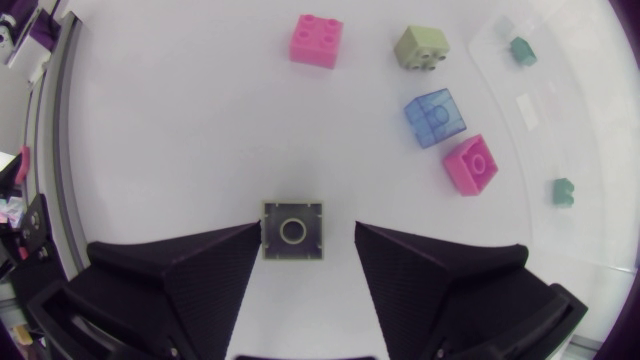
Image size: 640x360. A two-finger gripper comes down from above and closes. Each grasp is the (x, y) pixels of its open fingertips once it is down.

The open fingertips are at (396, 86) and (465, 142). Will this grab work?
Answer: No

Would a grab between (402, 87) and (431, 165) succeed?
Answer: Yes

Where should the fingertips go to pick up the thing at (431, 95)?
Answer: [[390, 139], [454, 99]]

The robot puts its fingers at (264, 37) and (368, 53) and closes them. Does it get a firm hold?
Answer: Yes

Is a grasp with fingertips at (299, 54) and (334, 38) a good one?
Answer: No

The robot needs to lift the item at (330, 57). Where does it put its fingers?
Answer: [[279, 40], [352, 52]]

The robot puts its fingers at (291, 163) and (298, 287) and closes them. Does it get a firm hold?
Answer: Yes

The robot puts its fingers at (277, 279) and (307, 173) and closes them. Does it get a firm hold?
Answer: Yes

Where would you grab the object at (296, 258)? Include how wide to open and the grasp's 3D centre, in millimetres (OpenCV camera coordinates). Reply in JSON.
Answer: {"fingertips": [[246, 226], [339, 227]], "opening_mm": 54, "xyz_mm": [-10, 34, 127]}

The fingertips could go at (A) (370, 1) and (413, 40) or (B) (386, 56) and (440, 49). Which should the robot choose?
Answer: B

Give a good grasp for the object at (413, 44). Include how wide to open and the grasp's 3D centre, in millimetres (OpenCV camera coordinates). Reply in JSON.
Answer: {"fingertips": [[397, 31], [440, 79]], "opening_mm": 52, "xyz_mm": [85, -90, 148]}

